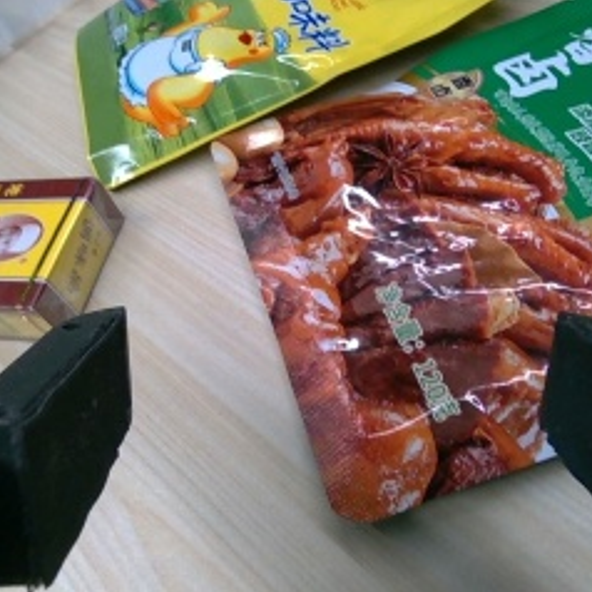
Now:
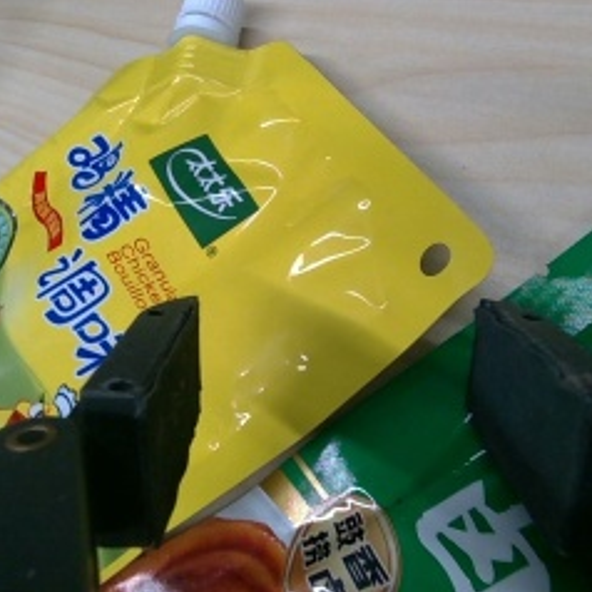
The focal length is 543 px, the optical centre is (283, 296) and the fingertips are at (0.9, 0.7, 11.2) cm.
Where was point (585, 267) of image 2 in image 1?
out of view
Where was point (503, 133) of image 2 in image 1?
out of view
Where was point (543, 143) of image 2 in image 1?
out of view
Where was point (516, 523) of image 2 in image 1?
[545, 64]
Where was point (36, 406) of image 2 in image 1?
[258, 32]
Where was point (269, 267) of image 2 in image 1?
out of view
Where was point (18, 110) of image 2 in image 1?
out of view
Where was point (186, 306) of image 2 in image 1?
out of view
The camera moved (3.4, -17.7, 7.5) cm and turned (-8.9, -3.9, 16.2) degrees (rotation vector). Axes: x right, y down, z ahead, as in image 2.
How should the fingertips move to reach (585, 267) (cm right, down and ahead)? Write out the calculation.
Match in image 1: out of view, so can't triangulate
Depth: about 10.8 cm
Right of the camera = (x - centre x) * depth / focal length = (585 - 283) * 10.8 / 543 = 6.0 cm
Down from the camera = (y - centre y) * depth / focal length = (267 - 296) * 10.8 / 543 = -0.6 cm
Offset = (right, down, depth) - fingertips = (6.0, -0.6, 10.8) - (0.9, 0.7, 11.2) = (5.1, -1.3, -0.4) cm
Between the fingers? no
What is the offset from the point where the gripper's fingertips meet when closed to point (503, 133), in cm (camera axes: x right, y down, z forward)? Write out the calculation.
Match in image 1: out of view, so can't triangulate
Depth: about 13.4 cm
Right of the camera = (x - centre x) * depth / focal length = (503 - 283) * 13.4 / 543 = 5.4 cm
Down from the camera = (y - centre y) * depth / focal length = (133 - 296) * 13.4 / 543 = -4.0 cm
Offset = (right, down, depth) - fingertips = (5.4, -4.0, 13.4) - (0.9, 0.7, 11.2) = (4.5, -4.7, 2.2) cm
Between the fingers? no
